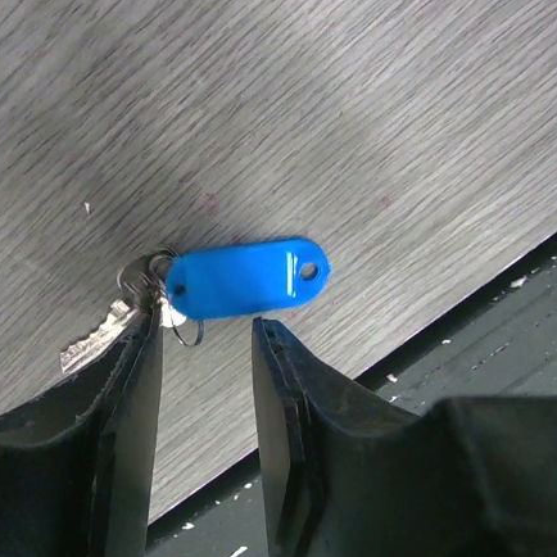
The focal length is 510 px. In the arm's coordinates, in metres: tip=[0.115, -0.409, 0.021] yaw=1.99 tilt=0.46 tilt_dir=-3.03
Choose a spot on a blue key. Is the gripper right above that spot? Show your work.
Blue key: pixel (247, 279)
Where the gripper would land: (207, 321)
Error right in the image ≈ 0.011 m
Error up in the image ≈ 0.015 m
Image right, in the arm's axes = (cos(yaw), sin(yaw)) = (cos(1.99), sin(1.99)) = (-0.407, 0.913)
Image up, in the arm's axes = (-sin(yaw), cos(yaw)) = (-0.913, -0.407)
Move = error right · image right + error up · image up = 0.011 · (-0.407, 0.913) + 0.015 · (-0.913, -0.407) = (-0.018, 0.004) m
Target = tip + move = (0.115, -0.409) + (-0.018, 0.004) = (0.097, -0.405) m
Distance to move = √((-0.018)² + 0.004²) = 0.018 m
Lined up (within 0.02 m)? 0.018 < 0.02, so yes
